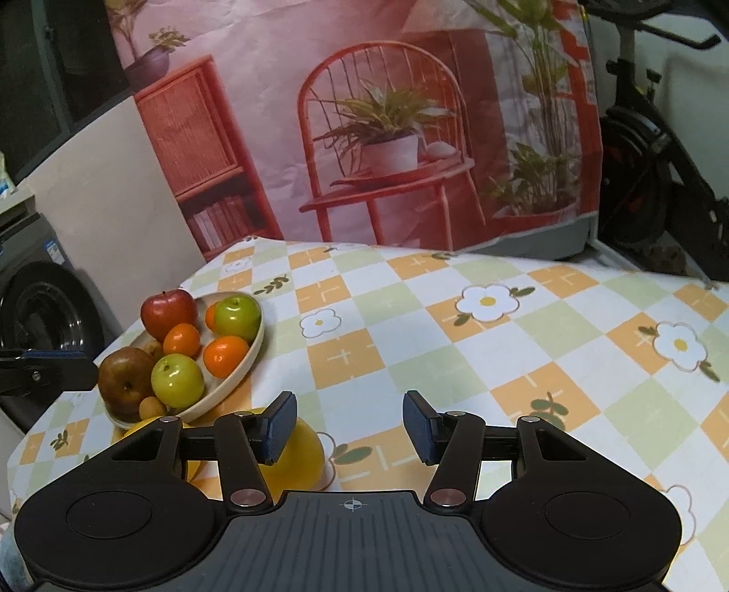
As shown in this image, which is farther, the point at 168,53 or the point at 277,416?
the point at 168,53

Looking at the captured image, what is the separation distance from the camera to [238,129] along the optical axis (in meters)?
0.644

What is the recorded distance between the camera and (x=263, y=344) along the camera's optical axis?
321 millimetres

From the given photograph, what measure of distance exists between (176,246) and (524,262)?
1095 millimetres

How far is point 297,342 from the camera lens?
310mm

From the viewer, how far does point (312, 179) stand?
75.1 cm

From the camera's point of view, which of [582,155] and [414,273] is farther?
[582,155]

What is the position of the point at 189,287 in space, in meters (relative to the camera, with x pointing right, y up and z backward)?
(-0.254, 0.049, -0.498)

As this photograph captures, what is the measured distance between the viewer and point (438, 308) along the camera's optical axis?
0.294 m

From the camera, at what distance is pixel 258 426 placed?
0.341 feet

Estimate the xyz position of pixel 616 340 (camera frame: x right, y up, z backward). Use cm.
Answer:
(20.3, -1.7, -20.0)

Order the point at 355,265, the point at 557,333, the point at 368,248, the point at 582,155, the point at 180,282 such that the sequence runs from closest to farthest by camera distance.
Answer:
the point at 557,333 < the point at 355,265 < the point at 368,248 < the point at 582,155 < the point at 180,282

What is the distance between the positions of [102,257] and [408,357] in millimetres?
1251

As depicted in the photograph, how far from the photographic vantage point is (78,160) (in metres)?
0.799

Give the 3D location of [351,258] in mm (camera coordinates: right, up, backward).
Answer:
(3, 74, -417)

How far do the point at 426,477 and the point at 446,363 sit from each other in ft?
0.299

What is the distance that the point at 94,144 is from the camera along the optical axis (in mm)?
789

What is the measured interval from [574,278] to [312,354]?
0.257 m

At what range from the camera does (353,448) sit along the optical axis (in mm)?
205

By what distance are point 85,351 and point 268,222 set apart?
0.826 meters

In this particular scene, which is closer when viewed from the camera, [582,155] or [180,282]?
[582,155]

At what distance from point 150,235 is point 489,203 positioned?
109.8 centimetres

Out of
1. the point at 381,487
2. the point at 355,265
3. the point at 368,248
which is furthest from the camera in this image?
the point at 368,248
